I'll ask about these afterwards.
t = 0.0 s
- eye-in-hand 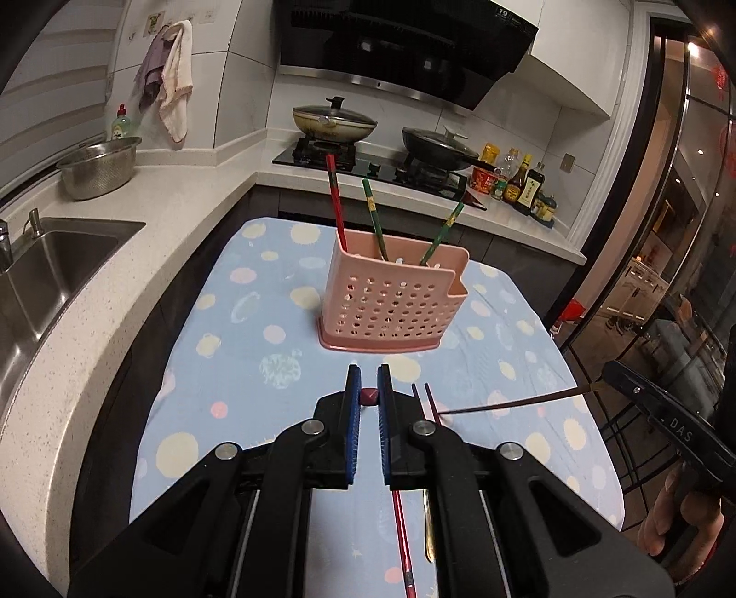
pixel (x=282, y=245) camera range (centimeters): 52.9
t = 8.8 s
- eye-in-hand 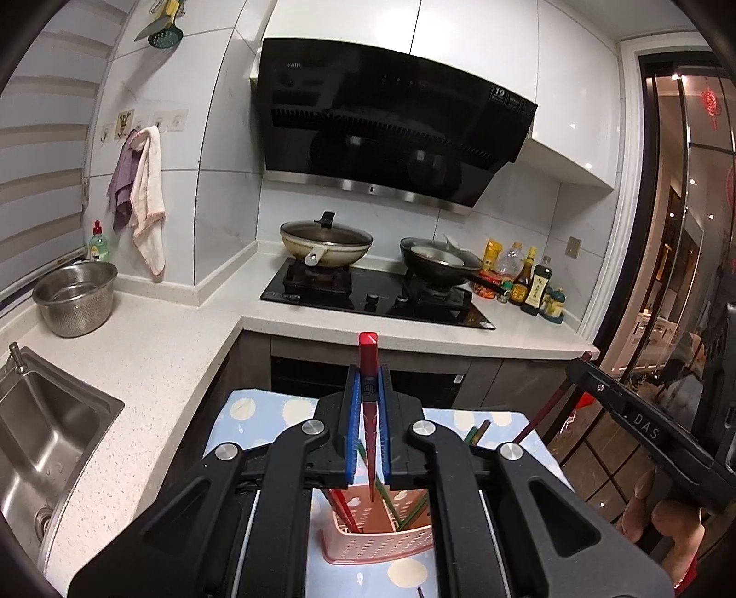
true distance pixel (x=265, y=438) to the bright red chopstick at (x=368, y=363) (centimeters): 42.0
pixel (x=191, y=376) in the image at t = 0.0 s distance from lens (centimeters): 27.2
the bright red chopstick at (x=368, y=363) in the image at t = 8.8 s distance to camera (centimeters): 11.0
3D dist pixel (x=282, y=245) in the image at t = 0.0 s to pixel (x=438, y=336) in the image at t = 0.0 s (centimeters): 33.8
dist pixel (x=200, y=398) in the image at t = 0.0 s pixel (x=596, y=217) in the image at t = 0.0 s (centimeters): 142.9
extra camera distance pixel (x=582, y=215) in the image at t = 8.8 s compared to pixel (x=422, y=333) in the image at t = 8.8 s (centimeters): 24.3
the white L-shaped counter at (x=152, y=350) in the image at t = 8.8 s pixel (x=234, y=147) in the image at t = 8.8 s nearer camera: white L-shaped counter at (x=152, y=350) in the image at t = 8.8 s
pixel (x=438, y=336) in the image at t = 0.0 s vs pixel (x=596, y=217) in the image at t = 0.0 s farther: pixel (x=596, y=217) in the image at t = 0.0 s
